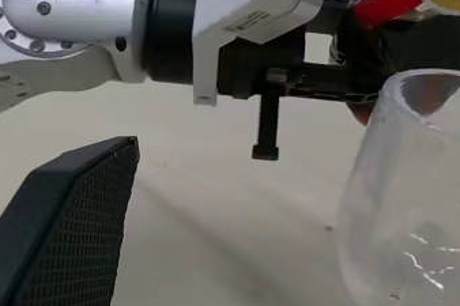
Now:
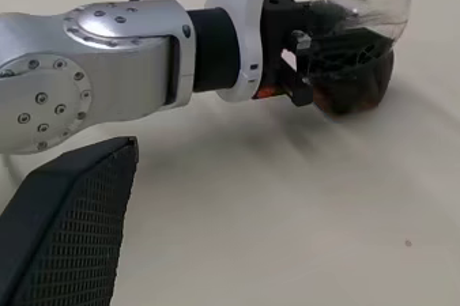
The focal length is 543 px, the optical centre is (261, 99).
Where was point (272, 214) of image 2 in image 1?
[123, 284]
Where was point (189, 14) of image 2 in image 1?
moved
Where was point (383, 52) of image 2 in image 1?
moved
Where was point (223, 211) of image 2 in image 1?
hidden
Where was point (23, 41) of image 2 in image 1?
moved
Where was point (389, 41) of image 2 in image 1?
moved
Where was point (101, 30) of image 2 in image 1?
moved
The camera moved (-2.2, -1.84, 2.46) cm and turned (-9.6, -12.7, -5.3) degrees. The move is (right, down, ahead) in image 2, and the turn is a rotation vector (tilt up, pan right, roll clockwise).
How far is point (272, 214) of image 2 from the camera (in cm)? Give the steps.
Same point in image 1: (123, 284)
Lens distortion: small
Corrected for the turn = (123, 284) rotated by (9.6, 12.7, 5.3) degrees = (238, 176)
Disparity in y = 176 − 214 = -38 px
Pixels from centre = 176 − 99 = 77 px
Depth = (focal length × move down − pixels from centre × move ahead) ÷ disparity = (543 × (-1.84) − 77 × 2.46) ÷ (-38) = (-999.12 − 189.42) ÷ (-38) = -1188.54 ÷ (-38) = 31.3 cm
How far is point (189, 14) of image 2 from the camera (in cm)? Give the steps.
Same point in image 1: it moved, so can't triangulate
Estimated depth ≈ 30.9 cm
